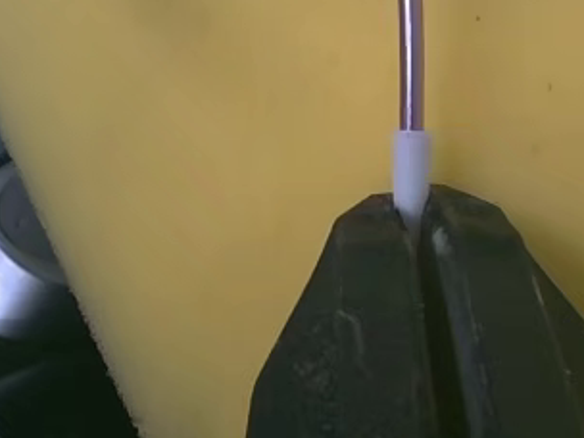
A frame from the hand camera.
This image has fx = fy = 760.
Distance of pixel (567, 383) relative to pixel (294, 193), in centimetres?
About 5.9 cm.

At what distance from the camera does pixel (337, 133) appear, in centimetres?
About 11.4 cm.

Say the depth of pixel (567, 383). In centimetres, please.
About 6.5 cm.

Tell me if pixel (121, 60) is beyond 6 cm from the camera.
Yes.

